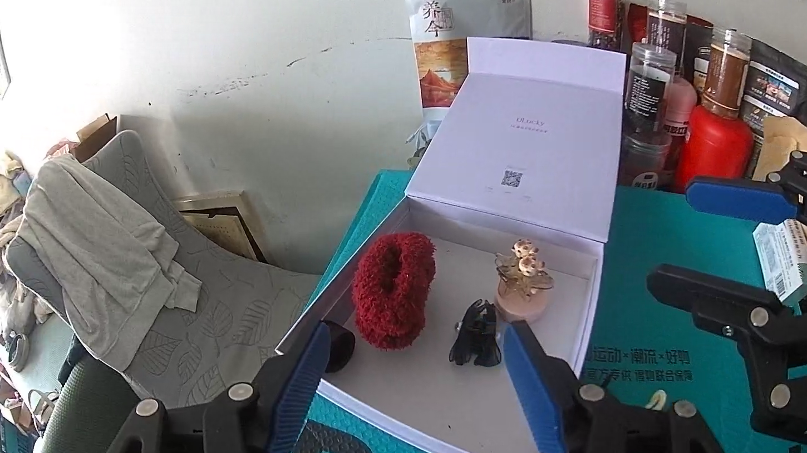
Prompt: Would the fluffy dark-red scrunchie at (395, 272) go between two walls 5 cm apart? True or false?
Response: False

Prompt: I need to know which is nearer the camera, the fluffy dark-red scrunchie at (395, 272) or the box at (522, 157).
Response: The fluffy dark-red scrunchie

